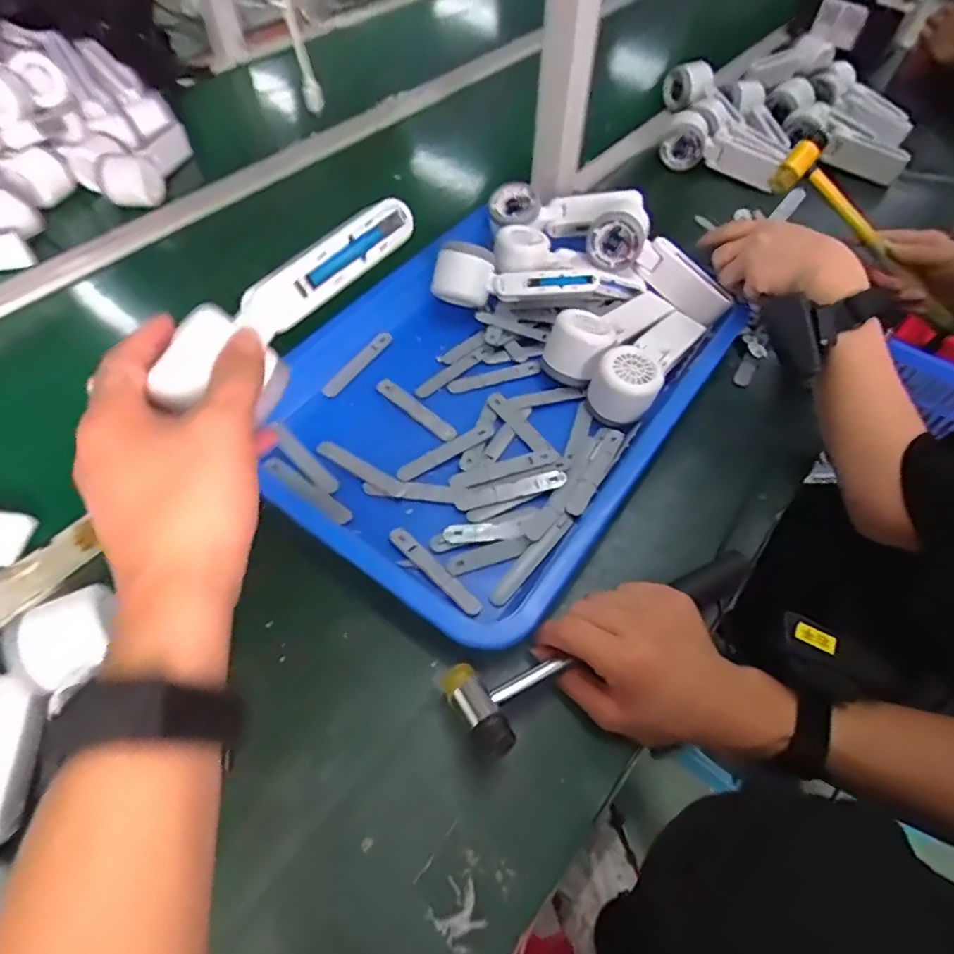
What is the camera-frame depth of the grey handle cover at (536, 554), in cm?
43.8
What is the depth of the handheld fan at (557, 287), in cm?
57.2
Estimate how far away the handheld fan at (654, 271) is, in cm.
56.7
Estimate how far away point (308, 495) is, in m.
0.466
